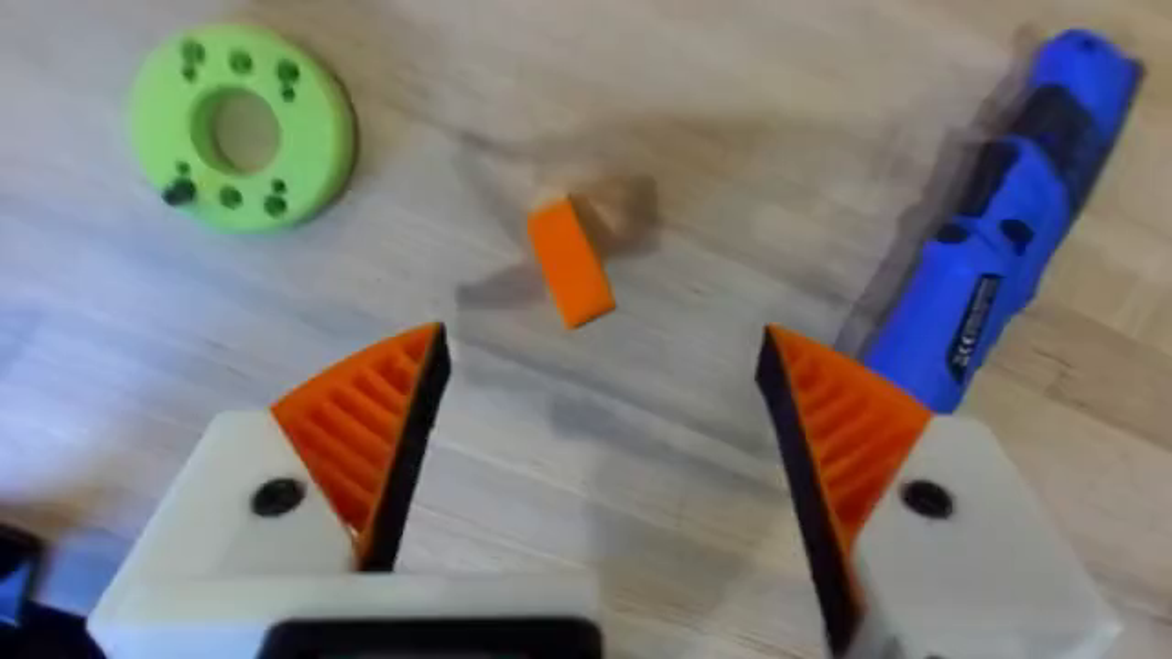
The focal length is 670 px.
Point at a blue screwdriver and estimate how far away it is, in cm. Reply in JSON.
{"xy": [998, 266], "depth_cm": 29.2}
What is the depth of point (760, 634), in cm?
38.4
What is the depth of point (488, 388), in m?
0.337
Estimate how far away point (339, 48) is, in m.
0.295
